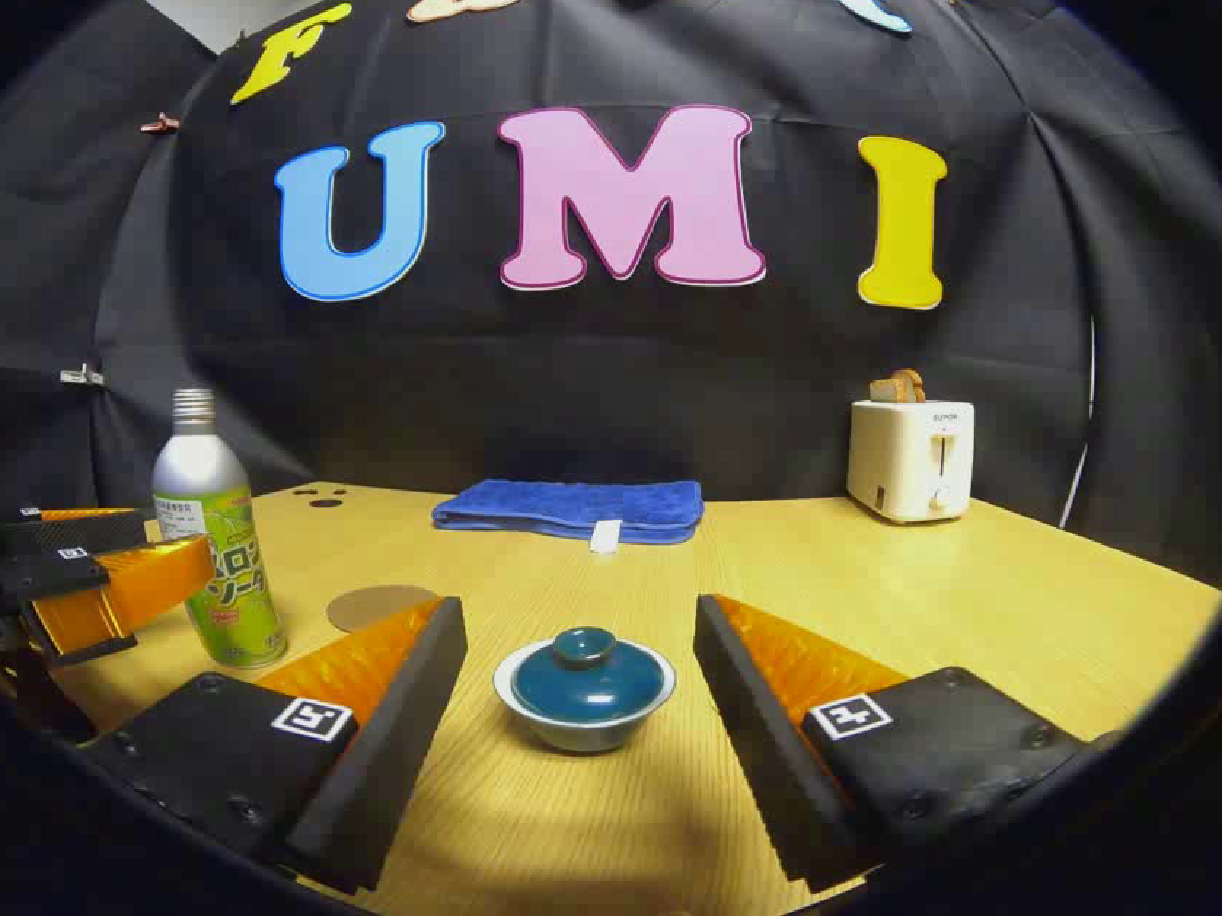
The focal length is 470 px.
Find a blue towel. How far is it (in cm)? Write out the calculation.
Location: (554, 510)
Edges: (434, 510), (702, 512)
Size in the image = sqrt((702 - 434)^2 + (512 - 510)^2) = 268 px
Real size ≈ 36.0 cm
Depth = focal length * real size / size in the image = 470 * 36.0 / 268 = 63.1 cm
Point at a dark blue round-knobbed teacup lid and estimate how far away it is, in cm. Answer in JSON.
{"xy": [586, 680], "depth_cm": 15.4}
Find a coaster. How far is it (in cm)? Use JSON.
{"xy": [360, 607], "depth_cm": 31.0}
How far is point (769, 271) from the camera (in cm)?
60.1
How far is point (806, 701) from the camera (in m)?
0.075
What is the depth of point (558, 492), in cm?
69.2
